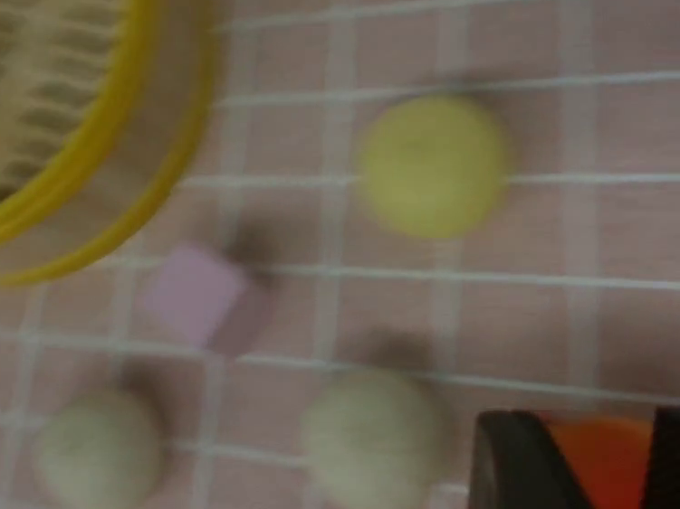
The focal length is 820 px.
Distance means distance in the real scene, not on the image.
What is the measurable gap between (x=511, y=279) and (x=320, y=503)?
0.116 metres

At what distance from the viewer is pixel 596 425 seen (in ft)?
0.845

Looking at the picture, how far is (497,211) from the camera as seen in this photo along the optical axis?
1.101ft

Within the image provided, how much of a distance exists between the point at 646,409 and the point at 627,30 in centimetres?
14.9

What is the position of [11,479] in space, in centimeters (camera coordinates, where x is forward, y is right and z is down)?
(36.7, -15.2, 10.5)

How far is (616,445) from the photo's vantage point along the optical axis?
9.70 inches

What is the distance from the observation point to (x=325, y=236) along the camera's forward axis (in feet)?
1.168

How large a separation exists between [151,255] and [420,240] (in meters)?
0.128

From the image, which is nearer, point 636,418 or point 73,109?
point 636,418

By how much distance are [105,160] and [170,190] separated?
0.162ft

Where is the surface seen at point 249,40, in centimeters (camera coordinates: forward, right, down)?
(39.7, -4.4, -10.4)

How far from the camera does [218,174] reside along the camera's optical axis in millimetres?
382

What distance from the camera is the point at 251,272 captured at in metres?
0.362

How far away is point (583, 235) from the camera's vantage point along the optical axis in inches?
12.71

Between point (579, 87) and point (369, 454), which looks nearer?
point (369, 454)

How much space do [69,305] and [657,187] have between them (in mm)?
261

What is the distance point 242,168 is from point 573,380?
171 millimetres

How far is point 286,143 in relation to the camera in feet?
1.229

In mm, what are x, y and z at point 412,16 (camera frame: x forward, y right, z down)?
(372, 32, -106)

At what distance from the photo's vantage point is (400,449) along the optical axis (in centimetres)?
28.9
